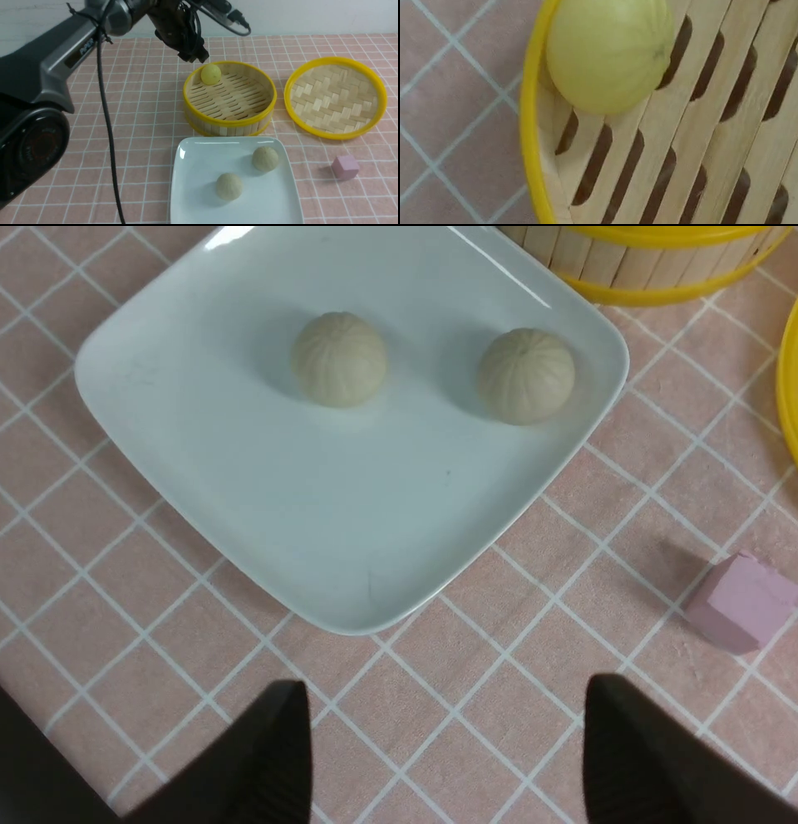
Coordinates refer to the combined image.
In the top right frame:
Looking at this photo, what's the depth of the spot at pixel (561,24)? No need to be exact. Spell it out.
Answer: Two hundred thirty-six millimetres.
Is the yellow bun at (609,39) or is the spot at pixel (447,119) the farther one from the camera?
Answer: The spot at pixel (447,119).
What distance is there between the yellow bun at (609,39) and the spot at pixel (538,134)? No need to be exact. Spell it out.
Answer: Forty-two millimetres.
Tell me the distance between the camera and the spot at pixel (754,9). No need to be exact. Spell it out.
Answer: Two hundred seventy-three millimetres.
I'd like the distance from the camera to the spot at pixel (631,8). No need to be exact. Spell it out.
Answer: Two hundred forty-two millimetres.
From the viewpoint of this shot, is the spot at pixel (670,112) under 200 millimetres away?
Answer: No.
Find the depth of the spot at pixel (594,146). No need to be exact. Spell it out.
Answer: Two hundred sixty-seven millimetres.
